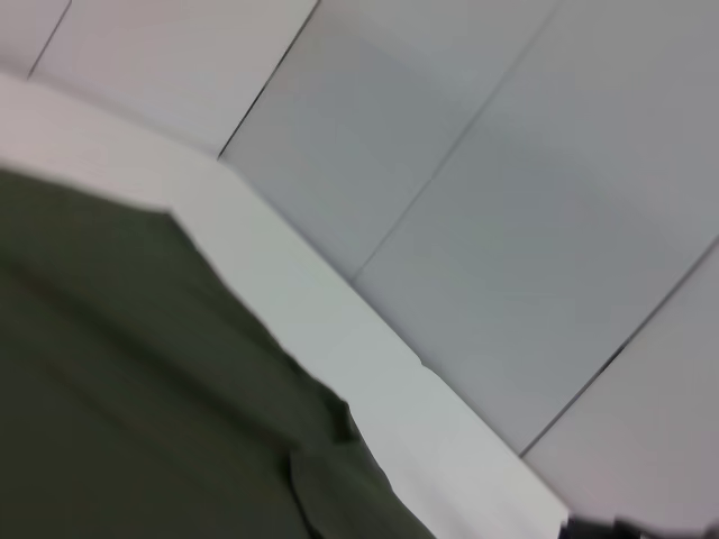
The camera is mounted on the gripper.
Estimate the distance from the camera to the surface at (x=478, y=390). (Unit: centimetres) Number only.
96.2
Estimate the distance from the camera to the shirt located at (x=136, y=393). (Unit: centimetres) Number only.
46.8
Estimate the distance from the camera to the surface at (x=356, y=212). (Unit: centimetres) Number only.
110.3
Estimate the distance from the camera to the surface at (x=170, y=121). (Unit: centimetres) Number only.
115.6
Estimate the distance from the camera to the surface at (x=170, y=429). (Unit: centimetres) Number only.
45.7
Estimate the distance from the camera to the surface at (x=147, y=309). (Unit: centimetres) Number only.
57.8
